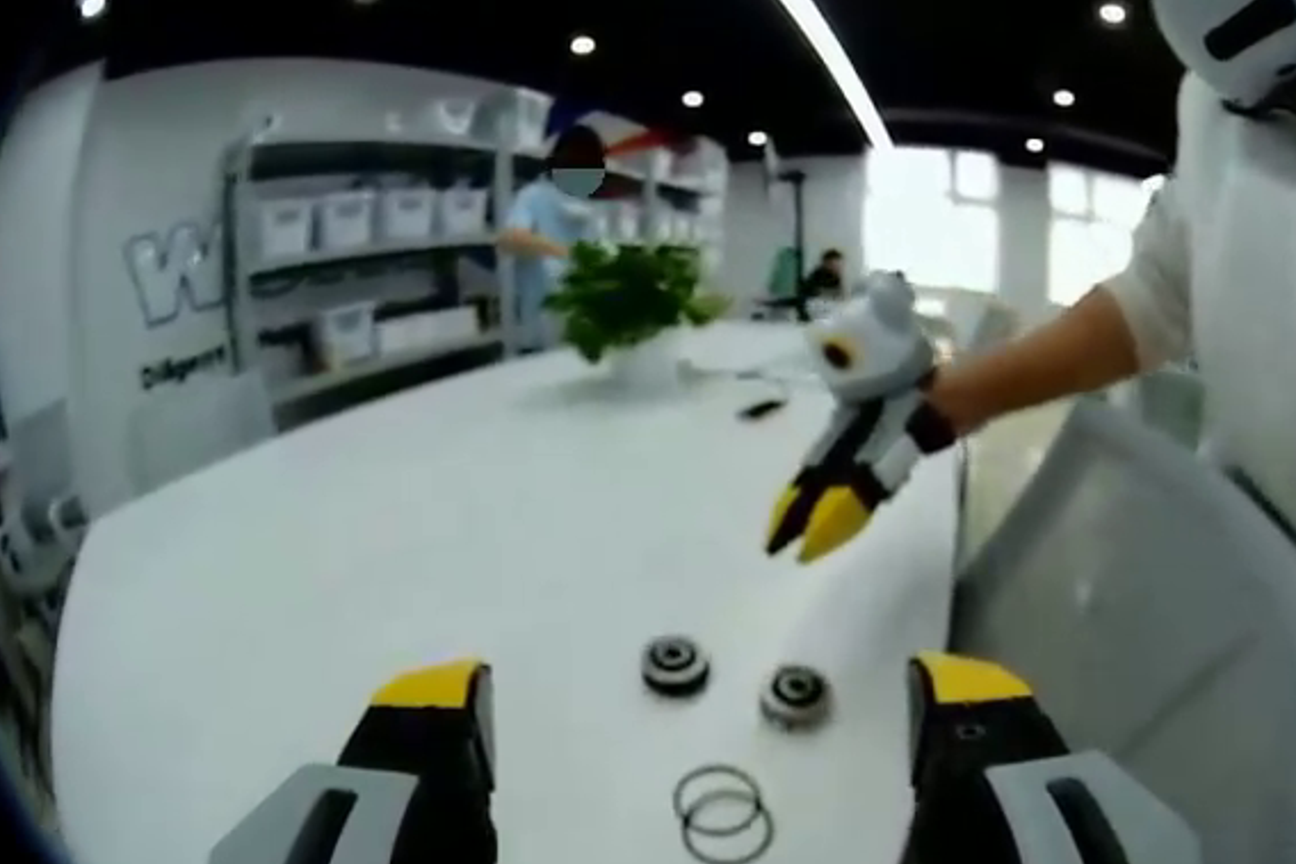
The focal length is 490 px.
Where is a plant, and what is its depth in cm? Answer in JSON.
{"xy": [628, 292], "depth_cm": 87.0}
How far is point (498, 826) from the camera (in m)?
0.173
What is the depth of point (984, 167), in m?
3.965
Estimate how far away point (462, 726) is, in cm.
7.6
